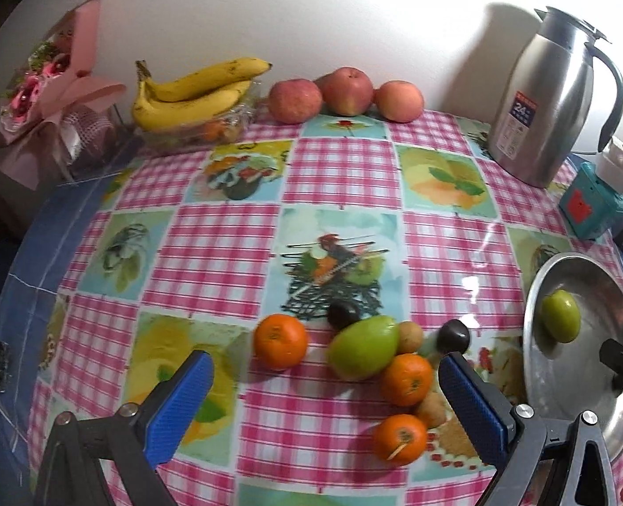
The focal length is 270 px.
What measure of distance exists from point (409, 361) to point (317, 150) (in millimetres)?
266

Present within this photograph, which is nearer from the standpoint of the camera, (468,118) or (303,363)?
(303,363)

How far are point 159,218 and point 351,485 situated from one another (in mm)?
328

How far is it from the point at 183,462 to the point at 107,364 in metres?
0.12

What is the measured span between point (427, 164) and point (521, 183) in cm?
15.5

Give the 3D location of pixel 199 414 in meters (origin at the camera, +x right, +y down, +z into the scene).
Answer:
(-0.089, 0.124, 0.171)

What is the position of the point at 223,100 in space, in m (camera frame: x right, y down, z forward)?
(-0.122, -0.212, 0.317)

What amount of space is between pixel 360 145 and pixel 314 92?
0.11 metres

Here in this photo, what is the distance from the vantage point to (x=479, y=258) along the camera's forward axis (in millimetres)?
230

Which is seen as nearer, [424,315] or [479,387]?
[479,387]

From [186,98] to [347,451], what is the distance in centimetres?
47.3

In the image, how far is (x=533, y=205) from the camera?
0.875ft

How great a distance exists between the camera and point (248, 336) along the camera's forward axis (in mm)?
206

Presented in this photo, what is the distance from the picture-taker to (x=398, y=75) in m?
0.36

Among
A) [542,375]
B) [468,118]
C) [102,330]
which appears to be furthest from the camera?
[468,118]

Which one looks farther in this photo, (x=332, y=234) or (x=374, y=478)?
(x=332, y=234)

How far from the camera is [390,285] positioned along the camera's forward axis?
0.729 ft

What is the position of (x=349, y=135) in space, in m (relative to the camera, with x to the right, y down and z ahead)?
(0.051, -0.161, 0.344)

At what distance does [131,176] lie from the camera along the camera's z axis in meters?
0.34

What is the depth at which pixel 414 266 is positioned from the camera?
230 mm

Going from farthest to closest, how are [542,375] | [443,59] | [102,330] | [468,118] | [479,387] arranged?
1. [468,118]
2. [443,59]
3. [102,330]
4. [542,375]
5. [479,387]

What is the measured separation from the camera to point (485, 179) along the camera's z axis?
0.950 ft

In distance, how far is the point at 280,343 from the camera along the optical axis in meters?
0.17
